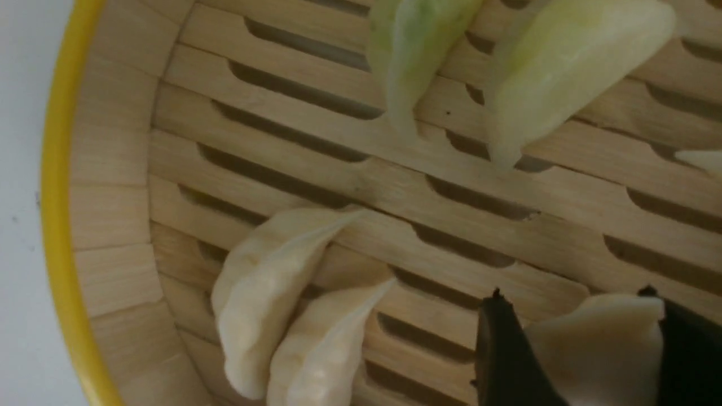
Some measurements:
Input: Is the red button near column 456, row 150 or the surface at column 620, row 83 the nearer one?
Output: not in the image
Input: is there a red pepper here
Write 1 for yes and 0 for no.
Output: 0
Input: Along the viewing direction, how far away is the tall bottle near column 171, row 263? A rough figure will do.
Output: not in the image
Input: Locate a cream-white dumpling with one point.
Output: column 598, row 349
